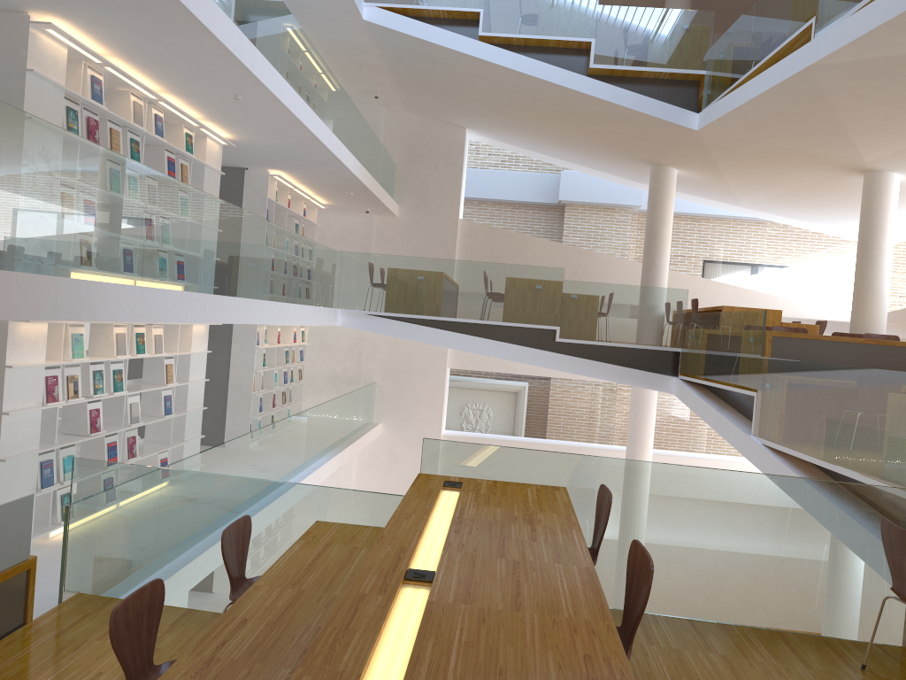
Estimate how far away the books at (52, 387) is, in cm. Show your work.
Opposite edges: (51, 375), (53, 402)
Real span ~ 21.1 cm
Span in the image = sqrt((53 - 51)**2 + (402 - 375)**2) = 27 px
Focal length ~ 780 px
Depth = focal length * real span / span in the image = 780 * 21.1 / 27 = 609.6 cm
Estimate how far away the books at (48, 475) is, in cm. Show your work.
Opposite edges: (46, 459), (47, 487)
Real span ~ 21.8 cm
Span in the image = sqrt((47 - 46)**2 + (487 - 459)**2) = 28 px
Depth = focal length * real span / span in the image = 780 * 21.8 / 28 = 607.3 cm
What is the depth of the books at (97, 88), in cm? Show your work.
Opposite edges: (96, 76), (97, 102)
Real span ~ 21.6 cm
Span in the image = sqrt((97 - 96)**2 + (102 - 76)**2) = 26 px
Depth = focal length * real span / span in the image = 780 * 21.6 / 26 = 648.0 cm
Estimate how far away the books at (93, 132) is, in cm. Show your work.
Opposite edges: (92, 116), (93, 142)
Real span ~ 21.0 cm
Span in the image = sqrt((93 - 92)**2 + (142 - 116)**2) = 26 px
Depth = focal length * real span / span in the image = 780 * 21.0 / 26 = 630.0 cm
